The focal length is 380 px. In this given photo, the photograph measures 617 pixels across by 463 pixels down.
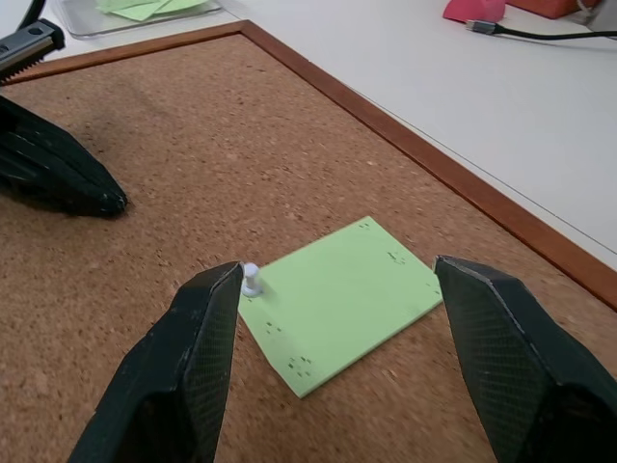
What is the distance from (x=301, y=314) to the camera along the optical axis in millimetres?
141

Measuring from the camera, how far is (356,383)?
4.94 inches

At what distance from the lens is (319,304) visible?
5.70 inches

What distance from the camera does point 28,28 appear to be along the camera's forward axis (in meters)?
0.174

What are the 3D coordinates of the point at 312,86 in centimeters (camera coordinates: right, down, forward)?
(0.6, -9.9, 25.6)

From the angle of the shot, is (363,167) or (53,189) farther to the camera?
(363,167)

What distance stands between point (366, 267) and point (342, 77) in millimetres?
179

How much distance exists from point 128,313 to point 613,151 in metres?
0.290

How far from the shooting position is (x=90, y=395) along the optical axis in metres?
0.118

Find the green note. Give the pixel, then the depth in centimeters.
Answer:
(338, 299), 14.7 centimeters

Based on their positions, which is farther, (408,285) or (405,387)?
(408,285)

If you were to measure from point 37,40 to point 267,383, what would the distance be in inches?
7.22

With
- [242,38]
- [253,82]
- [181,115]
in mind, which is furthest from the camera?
[242,38]

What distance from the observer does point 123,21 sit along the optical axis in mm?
328

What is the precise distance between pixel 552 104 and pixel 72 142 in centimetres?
30.7

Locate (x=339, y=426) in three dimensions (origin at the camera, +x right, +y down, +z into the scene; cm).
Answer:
(1.1, 6.0, 11.6)

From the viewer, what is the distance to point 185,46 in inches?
11.40

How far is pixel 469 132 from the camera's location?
242 mm
